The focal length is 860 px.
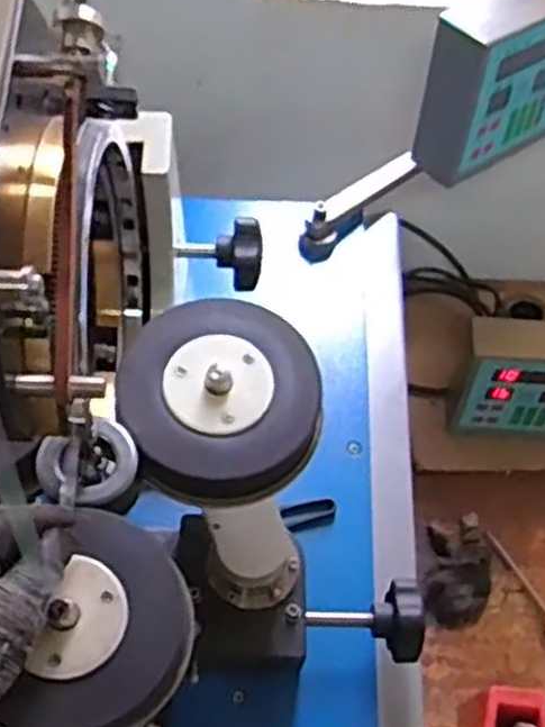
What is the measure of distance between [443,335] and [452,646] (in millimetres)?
414

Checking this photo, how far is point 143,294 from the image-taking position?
71.6cm

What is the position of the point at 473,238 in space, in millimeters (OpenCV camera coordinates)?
(253, -152, 1101)

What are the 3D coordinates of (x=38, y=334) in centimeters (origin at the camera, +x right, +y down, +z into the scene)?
(-12.9, -1.4, 48.2)

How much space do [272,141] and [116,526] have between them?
629mm

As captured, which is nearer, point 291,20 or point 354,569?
point 354,569

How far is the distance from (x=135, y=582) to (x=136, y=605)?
0.014m

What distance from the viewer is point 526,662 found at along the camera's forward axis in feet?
2.880

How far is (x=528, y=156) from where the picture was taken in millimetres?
1018

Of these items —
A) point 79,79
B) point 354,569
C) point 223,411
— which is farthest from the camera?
point 354,569

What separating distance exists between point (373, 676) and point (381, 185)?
0.487m

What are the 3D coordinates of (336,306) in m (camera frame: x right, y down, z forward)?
(0.065, -0.054, 0.870)

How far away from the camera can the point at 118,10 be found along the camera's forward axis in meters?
0.934

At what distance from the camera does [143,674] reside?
469 mm

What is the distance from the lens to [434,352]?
1124 millimetres

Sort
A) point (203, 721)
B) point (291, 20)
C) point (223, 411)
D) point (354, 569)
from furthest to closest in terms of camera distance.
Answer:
point (291, 20) > point (354, 569) > point (203, 721) > point (223, 411)

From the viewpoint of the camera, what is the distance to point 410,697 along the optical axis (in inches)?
26.75

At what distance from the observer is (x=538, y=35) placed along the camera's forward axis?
0.798 metres

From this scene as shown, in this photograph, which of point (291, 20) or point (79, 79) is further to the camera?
point (291, 20)

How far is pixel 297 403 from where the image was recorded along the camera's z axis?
0.554 meters

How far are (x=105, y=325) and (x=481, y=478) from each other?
0.529 meters

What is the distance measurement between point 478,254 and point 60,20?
74.5 cm
